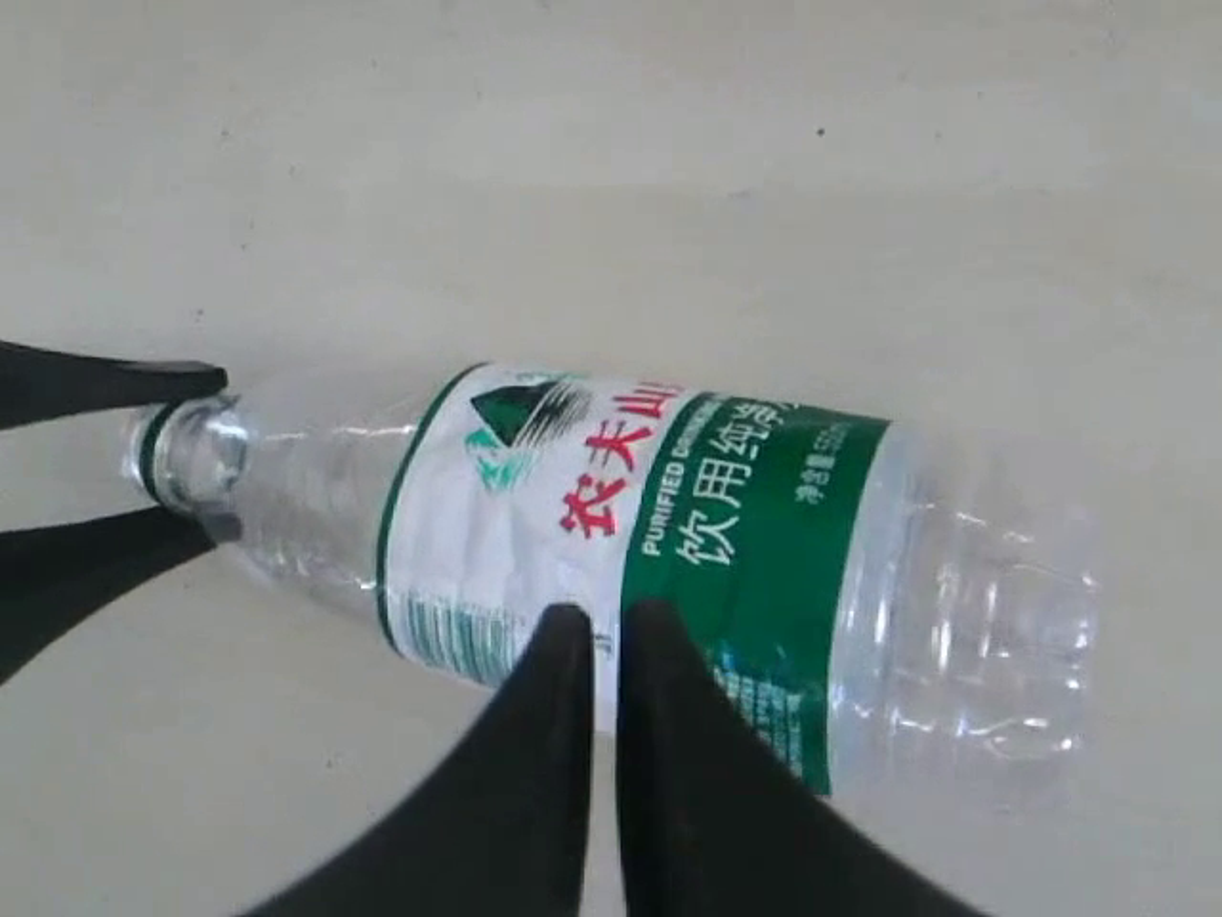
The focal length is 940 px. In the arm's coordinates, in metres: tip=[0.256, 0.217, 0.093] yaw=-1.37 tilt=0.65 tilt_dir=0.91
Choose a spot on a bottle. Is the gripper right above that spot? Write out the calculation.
Bottle: at (764, 518)
Going straight down, the gripper lands at: (697, 643)
Error right in the picture ≈ 0.011 m
Error up in the picture ≈ 0.020 m
Picture right, in the arm's axes = (cos(yaw), sin(yaw)) = (cos(-1.37), sin(-1.37)) = (0.199, -0.980)
Picture up, in the arm's axes = (-sin(yaw), cos(yaw)) = (0.980, 0.199)
Move = error right * picture right + error up * picture up = 0.011 * (0.199, -0.980) + 0.020 * (0.980, 0.199) = (0.022, -0.007) m
Target = tip + move = (0.256, 0.217) + (0.022, -0.007) = (0.278, 0.210) m
Distance to move = sqrt(0.022^2 + (-0.007)^2) = 0.023 m
Lined up (within 0.02 m)? 0.023 >= 0.02, so no
